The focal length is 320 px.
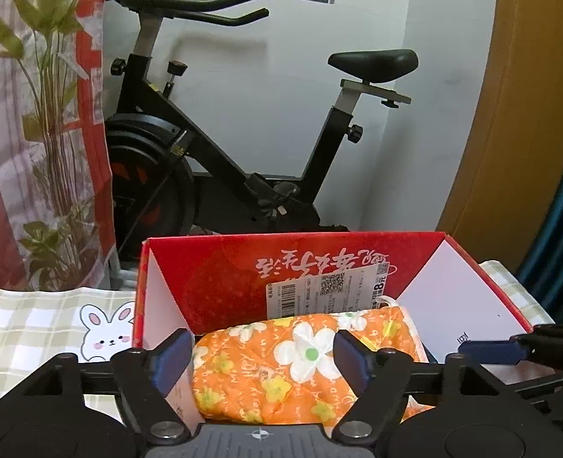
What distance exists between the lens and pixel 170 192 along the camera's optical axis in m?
0.932

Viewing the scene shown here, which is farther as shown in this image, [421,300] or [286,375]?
[421,300]

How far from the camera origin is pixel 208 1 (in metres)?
0.500

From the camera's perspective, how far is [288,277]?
28.8 centimetres

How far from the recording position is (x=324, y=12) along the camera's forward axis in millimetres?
923

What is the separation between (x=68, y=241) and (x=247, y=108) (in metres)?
0.752

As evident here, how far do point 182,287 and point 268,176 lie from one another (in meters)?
0.770

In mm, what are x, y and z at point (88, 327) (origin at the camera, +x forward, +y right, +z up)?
(293, -212, -104)

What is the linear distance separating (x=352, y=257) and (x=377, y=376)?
219mm

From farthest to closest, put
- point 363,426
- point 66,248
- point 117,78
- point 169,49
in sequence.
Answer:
point 169,49
point 117,78
point 66,248
point 363,426

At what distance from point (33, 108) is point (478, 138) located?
0.887 metres

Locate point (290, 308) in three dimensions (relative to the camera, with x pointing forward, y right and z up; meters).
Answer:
(0.307, 0.009, -0.078)

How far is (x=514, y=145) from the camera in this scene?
1.787 feet

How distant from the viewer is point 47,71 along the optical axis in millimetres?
436

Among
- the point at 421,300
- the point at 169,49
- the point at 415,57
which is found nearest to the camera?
the point at 421,300

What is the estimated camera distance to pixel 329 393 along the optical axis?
218mm

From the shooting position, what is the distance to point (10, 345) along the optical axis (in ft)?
0.789

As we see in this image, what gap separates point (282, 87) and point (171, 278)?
97.5 cm

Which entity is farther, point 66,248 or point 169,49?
point 169,49

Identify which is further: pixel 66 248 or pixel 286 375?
pixel 66 248

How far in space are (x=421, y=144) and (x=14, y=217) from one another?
3.396 ft

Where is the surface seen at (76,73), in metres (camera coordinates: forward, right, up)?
(0.538, -0.439, 0.356)

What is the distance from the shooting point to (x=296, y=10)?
0.920m
